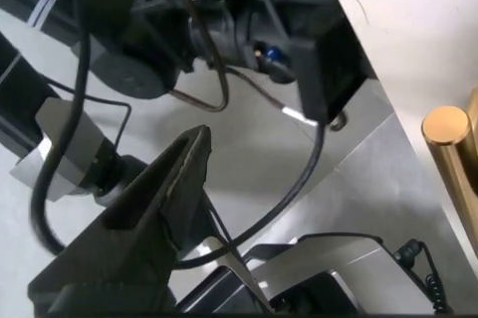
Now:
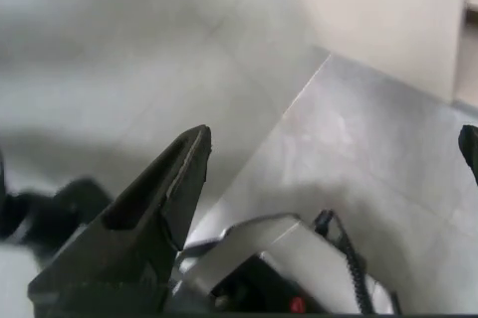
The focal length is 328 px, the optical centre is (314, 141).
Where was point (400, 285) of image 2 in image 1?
out of view
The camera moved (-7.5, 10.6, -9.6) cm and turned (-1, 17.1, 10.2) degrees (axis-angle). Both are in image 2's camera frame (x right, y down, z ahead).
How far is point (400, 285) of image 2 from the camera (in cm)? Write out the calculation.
In image 1: out of view, so can't triangulate
Estimated depth ≈ 73.9 cm
